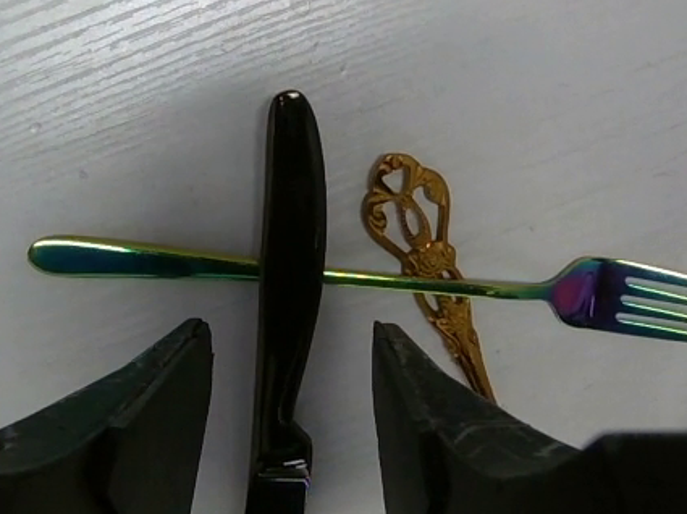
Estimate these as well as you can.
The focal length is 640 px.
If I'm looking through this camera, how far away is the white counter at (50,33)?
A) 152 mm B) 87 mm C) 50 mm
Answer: A)
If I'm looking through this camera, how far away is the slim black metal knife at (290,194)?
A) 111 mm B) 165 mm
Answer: B)
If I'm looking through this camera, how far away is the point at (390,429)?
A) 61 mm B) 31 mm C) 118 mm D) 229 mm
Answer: C)
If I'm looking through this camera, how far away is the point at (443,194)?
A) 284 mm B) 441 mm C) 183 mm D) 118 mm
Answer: C)
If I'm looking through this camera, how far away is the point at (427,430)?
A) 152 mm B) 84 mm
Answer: B)
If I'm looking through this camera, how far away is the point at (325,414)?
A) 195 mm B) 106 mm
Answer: A)
